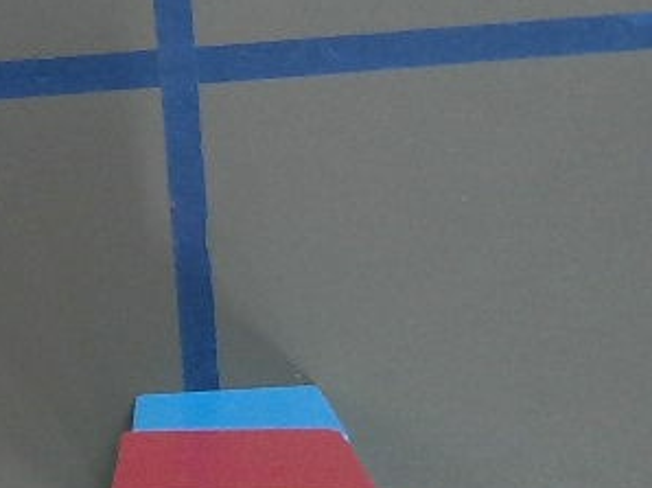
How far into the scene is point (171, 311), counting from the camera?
27.5 cm
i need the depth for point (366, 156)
27.8 cm
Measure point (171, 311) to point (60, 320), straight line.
3.0 cm
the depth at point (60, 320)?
27.0 cm
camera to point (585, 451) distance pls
29.5 cm
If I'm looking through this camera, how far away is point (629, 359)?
29.4 cm
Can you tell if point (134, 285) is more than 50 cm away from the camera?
no
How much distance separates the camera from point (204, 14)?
26.7 cm
